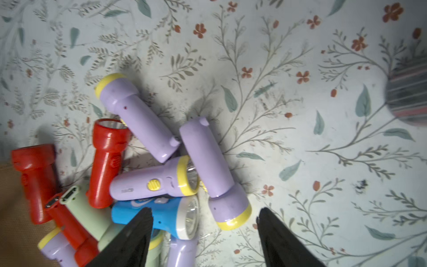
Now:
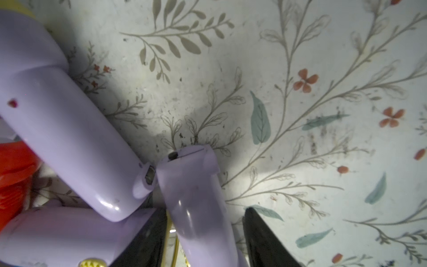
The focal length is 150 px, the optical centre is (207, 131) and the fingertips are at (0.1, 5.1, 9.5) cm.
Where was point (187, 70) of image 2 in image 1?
[189, 84]
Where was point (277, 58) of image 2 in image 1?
[229, 66]
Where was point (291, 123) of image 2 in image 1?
[246, 95]
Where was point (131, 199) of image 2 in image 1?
[169, 146]
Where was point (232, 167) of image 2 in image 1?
[222, 129]
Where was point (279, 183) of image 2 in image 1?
[252, 133]
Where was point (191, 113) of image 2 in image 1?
[194, 104]
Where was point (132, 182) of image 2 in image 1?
[169, 139]
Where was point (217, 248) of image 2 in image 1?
[214, 163]
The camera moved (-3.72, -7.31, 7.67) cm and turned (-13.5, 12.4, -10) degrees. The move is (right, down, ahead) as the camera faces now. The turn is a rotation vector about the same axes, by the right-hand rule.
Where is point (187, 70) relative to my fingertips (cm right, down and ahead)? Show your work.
Same point in image 1: (189, 84)
Lens distortion: small
Without the rotation = (189, 84) rotated by (13.5, -12.4, 10) degrees = (164, 32)
Parallax in y = 32 - 70 = -38 px
Pixels from centre = 32 - 131 = -99 px
Depth = (focal length · move down - pixels from centre · move ahead) / parallax = (150 · (-7.31) - (-99) · 7.67) / (-38) = (-1096.5 - (-759.33)) / (-38) = -337.17 / (-38) = 8.9 cm
Right of the camera ≈ -1.2 cm
Down from the camera ≈ -3.4 cm
Offset = (right, down, depth) - fingertips = (-1.2, -3.4, 8.9) - (0.1, 5.1, 9.5) = (-1.3, -8.5, -0.6) cm
Between the fingers? no
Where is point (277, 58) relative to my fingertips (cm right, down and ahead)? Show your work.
Same point in image 1: (229, 66)
Lens distortion: small
Without the rotation = (229, 66) rotated by (13.5, -12.4, 10) degrees = (213, 23)
Parallax in x = 213 - 277 = -64 px
Pixels from centre = 213 - 207 = 6 px
Depth = (focal length · move right - pixels from centre · move ahead) / parallax = (150 · (-3.72) - 6 · 7.67) / (-64) = (-558 - 46.02) / (-64) = -604.02 / (-64) = 9.4 cm
Right of the camera ≈ 4.5 cm
Down from the camera ≈ -4.3 cm
Offset = (right, down, depth) - fingertips = (4.5, -4.3, 9.4) - (0.1, 5.1, 9.5) = (4.4, -9.4, -0.1) cm
Between the fingers? no
